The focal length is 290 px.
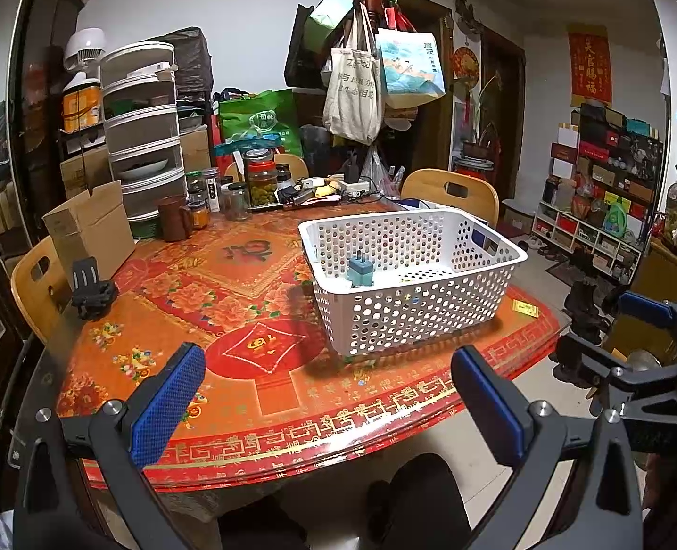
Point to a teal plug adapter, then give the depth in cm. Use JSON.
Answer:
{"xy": [361, 271], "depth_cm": 48.6}

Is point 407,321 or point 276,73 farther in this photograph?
point 276,73

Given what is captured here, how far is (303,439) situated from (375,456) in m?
0.88

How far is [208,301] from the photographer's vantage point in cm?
49.5

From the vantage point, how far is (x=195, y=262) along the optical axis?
61.8 centimetres

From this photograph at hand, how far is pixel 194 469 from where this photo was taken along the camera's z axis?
0.770 feet

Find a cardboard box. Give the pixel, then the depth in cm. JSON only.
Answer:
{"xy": [91, 228], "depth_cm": 46.4}

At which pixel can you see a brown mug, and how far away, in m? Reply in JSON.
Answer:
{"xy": [174, 219], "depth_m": 0.690}

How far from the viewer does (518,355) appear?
0.38m

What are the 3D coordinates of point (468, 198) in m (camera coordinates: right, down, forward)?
(0.465, -0.267, 0.930)

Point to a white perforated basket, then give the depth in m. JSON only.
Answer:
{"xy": [516, 257], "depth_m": 0.384}

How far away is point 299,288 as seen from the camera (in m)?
0.54

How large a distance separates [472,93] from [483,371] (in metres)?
2.86

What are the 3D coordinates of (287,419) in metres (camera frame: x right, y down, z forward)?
(-0.058, 0.171, 0.307)

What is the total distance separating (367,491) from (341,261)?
0.88 meters

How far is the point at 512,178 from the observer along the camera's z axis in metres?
2.91

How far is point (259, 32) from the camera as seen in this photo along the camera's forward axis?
3.913ft

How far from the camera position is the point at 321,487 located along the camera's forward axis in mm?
854

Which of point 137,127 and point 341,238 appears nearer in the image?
point 341,238

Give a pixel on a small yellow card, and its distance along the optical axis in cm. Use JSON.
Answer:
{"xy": [525, 308], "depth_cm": 46.1}

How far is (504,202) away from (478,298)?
124.94 inches

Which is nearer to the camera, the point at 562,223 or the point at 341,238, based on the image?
the point at 341,238
